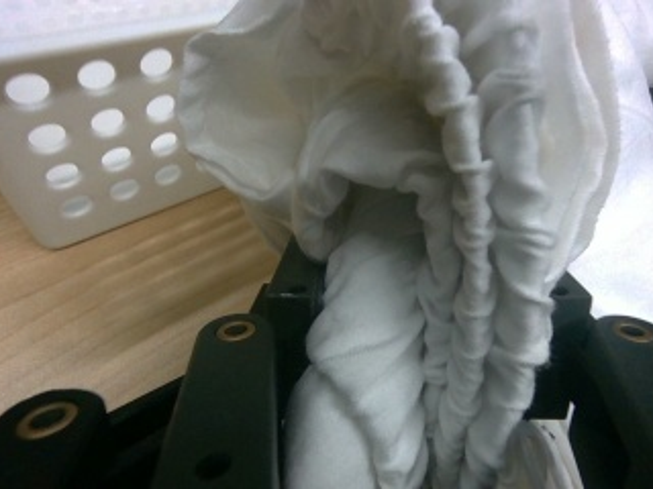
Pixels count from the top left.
What distance is the point at column 343, row 190 from the camera at? I need it in inches. -> 3.1 in
What's the range from the camera to the basket wall near column 88, row 153? I need it in inches. -> 5.2 in
how far is it the cloth near column 425, row 306 to the basket wall near column 88, row 153
I need it in inches. -> 4.3 in
Is the gap between the camera and the cloth near column 425, row 306 smaller than 7 in? (yes/no) -> yes
What depth would a depth sensor at the camera report for the point at column 194, row 406? I need it in inches. -> 2.2 in
Between the point at column 133, row 210 and the point at column 147, row 66, which is further from where the shot was taken? -> the point at column 133, row 210
How far is the point at column 380, row 68 from the point at column 27, row 64? I need it in inches. -> 3.1 in
please estimate depth for the point at column 380, row 68
I need it in inches. -> 2.8 in
